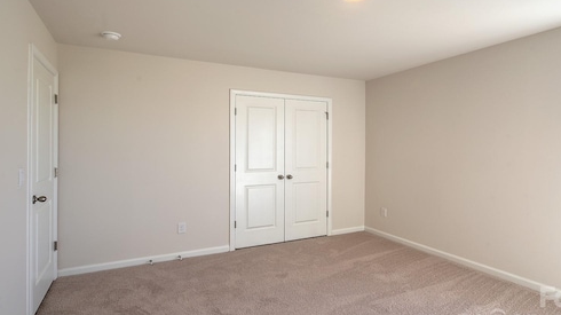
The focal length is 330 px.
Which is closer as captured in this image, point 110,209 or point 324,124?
point 110,209

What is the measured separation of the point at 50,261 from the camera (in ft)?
10.4

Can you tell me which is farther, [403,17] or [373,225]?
[373,225]

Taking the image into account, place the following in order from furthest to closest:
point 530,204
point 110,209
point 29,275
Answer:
point 110,209 → point 530,204 → point 29,275

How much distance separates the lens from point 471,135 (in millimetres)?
3500

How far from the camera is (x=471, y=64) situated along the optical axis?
3460 millimetres

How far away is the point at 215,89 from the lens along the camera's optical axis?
407 cm

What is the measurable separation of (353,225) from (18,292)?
4.03 meters

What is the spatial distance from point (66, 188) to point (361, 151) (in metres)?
3.87

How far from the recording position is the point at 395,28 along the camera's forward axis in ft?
9.15

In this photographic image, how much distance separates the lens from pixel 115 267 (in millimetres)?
3630

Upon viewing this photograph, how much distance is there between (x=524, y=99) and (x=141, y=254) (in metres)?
4.27

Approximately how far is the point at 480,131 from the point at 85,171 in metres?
4.21

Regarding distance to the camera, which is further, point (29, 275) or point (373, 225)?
point (373, 225)

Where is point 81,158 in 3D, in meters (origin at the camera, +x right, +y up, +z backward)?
(-2.07, -0.01, -3.49)

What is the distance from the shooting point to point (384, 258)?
3863 millimetres

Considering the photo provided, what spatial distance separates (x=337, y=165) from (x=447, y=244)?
1819 millimetres

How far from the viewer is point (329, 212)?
16.0 ft

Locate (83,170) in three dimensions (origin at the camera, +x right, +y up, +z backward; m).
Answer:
(-2.07, -0.13, -3.50)

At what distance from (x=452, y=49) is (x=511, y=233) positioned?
6.42 feet

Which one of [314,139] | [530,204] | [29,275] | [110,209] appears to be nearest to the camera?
[29,275]

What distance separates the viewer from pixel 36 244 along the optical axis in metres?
2.62

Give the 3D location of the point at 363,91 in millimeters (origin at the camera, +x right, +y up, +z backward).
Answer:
(1317, 1053, -5066)
